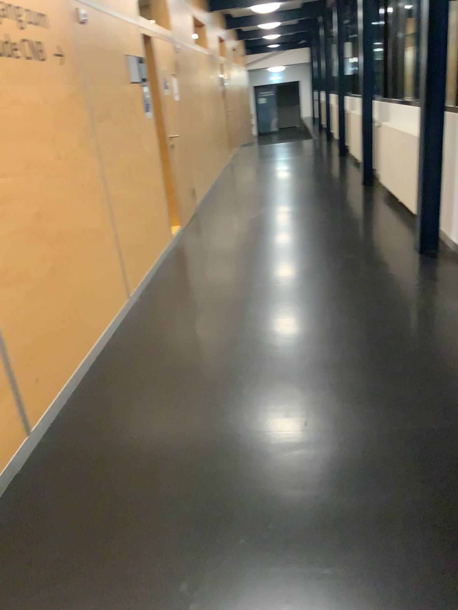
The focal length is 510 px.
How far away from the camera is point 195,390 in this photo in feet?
8.63

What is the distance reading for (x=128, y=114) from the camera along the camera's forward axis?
414cm

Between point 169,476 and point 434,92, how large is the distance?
3.33 metres

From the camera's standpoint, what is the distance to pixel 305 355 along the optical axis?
285 cm

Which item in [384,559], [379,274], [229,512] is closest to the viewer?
[384,559]

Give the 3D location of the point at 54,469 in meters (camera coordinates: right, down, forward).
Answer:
(-0.74, 0.74, 2.17)

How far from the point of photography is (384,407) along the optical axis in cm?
232

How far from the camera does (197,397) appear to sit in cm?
256

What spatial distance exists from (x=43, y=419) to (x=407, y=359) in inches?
73.9

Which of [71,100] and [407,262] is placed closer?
[71,100]

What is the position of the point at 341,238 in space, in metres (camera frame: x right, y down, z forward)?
(1.07, -0.57, 4.80)

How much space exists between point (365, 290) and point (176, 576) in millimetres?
2471

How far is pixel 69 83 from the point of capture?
2980 millimetres

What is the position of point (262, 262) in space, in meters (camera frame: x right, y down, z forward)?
(0.30, -0.32, 4.43)

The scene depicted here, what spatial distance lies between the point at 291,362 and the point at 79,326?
48.7 inches

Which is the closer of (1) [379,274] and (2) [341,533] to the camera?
(2) [341,533]

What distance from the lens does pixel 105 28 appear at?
372 cm

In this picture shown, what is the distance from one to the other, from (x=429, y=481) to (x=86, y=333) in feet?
6.68

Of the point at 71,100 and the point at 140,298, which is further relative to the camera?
the point at 140,298

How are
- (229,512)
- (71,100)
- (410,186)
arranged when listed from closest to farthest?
(229,512), (71,100), (410,186)

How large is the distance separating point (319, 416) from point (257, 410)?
11.7 inches

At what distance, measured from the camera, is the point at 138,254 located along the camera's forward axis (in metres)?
4.22

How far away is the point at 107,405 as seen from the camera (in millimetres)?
2600
